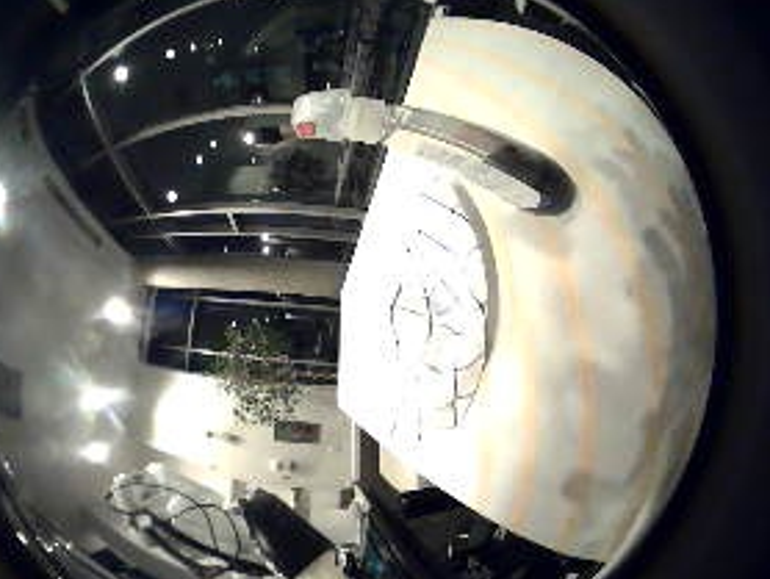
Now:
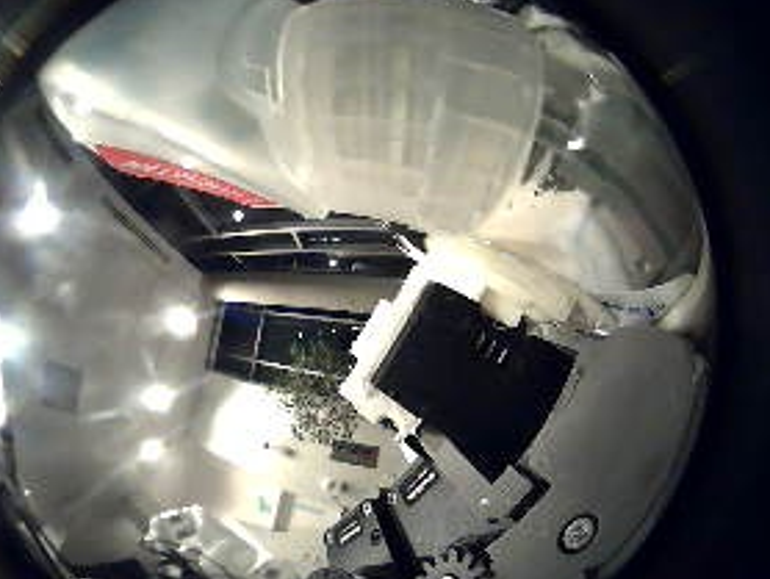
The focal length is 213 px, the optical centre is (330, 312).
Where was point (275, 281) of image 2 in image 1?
[207, 265]
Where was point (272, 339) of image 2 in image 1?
[204, 326]
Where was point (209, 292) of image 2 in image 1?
[139, 277]
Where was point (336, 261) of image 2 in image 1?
[270, 245]
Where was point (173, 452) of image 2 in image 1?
[117, 452]
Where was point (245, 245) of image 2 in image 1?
[178, 226]
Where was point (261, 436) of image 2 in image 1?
[203, 426]
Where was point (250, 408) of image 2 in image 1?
[189, 399]
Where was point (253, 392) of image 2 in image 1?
[190, 381]
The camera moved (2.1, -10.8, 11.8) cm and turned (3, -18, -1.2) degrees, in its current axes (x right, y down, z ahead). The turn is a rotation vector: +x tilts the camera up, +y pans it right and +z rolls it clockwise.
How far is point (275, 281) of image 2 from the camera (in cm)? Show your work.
In image 1: (207, 265)
Lens distortion: too large to triangulate
Estimated depth: about 315.2 cm
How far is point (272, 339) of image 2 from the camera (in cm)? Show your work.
In image 1: (204, 326)
Lens distortion: too large to triangulate
Estimated depth: about 398.2 cm
